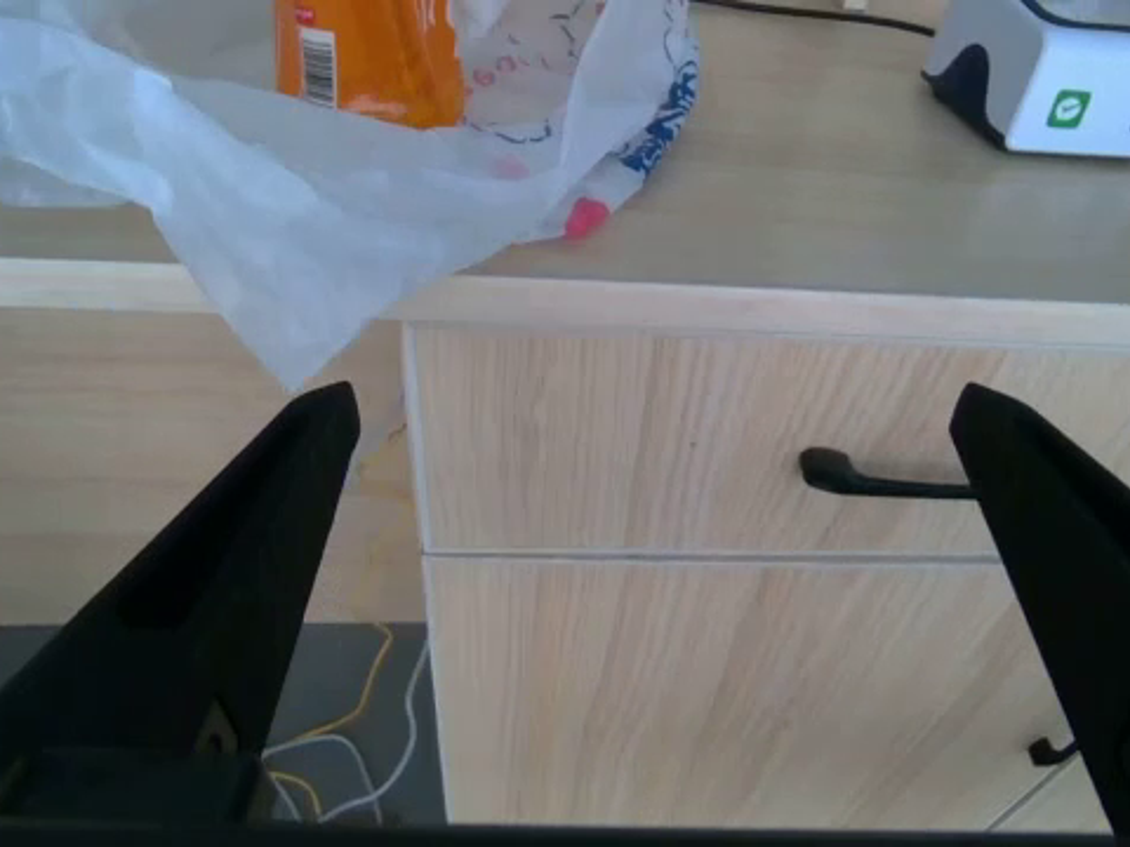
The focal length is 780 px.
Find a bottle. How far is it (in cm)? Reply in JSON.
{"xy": [366, 50], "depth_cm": 26.1}
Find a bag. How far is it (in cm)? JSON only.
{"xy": [326, 208], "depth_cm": 19.2}
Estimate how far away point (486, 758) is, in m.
0.498
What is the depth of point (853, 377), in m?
0.300
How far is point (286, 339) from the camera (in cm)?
20.3
